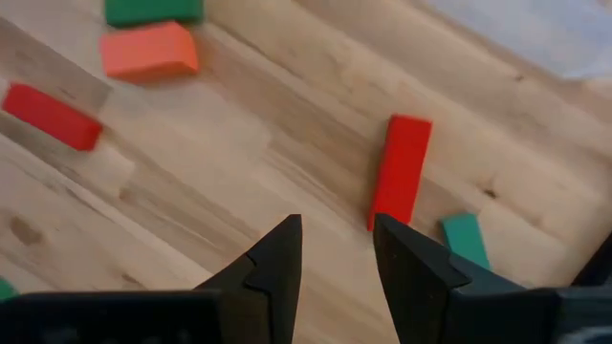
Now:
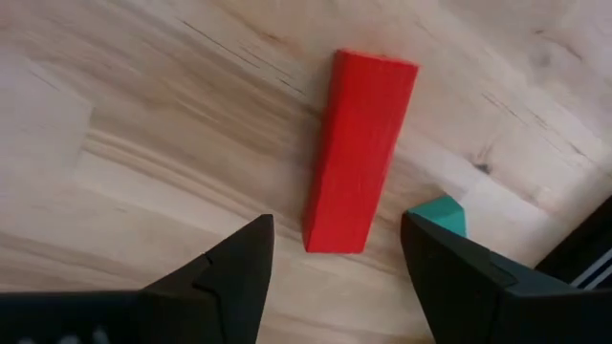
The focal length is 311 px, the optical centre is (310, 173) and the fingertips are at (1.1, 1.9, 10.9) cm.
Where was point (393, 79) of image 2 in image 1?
[419, 127]
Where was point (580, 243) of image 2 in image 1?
[593, 267]
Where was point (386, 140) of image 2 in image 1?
[416, 166]
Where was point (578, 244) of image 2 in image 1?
[592, 269]
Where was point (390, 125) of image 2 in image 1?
[418, 157]
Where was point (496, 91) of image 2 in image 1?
[489, 143]
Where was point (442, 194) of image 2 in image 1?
[462, 210]
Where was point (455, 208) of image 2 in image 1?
[471, 222]
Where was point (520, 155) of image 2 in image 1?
[517, 186]
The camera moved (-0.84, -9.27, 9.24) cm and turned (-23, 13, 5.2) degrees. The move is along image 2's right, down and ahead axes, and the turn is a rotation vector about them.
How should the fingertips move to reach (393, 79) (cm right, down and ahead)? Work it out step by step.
Same point in image 1: (419, 127)
Lens distortion: small
Corrected for the turn = (419, 127) rotated by (23, -13, -5.2) degrees = (343, -18)
Disparity in y = -18 - 79 = -97 px
Pixels from centre = -18 - 173 = -191 px
Depth = (focal length * move down - pixels from centre * move ahead) / disparity = (311 * (-9.27) - (-191) * 9.24) / (-97) = (-2882.97 - (-1764.84)) / (-97) = -1118.13 / (-97) = 11.5 cm
Right of the camera = (x - centre x) * depth / focal length = (393 - 310) * 11.5 / 311 = 3.1 cm
Down from the camera = (y - centre y) * depth / focal length = (79 - 173) * 11.5 / 311 = -3.5 cm
From the fingertips = (right, down, depth) - fingertips = (3.1, -3.5, 11.5) - (1.1, 1.9, 10.9) = (2.0, -5.4, 0.6) cm
Between the fingers? no
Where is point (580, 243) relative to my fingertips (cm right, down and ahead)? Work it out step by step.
Same point in image 1: (593, 267)
Lens distortion: small
Corrected for the turn = (593, 267) rotated by (23, -13, -5.2) degrees = (481, 116)
Disparity in y = 116 - 243 = -127 px
Pixels from centre = 116 - 173 = -57 px
Depth = (focal length * move down - pixels from centre * move ahead) / disparity = (311 * (-9.27) - (-57) * 9.24) / (-127) = (-2882.97 - (-526.68)) / (-127) = -2356.29 / (-127) = 18.6 cm
Right of the camera ≈ 16.4 cm
Down from the camera ≈ 4.2 cm
From the fingertips = (right, down, depth) - fingertips = (16.4, 4.2, 18.6) - (1.1, 1.9, 10.9) = (15.3, 2.3, 7.7) cm
Between the fingers? no
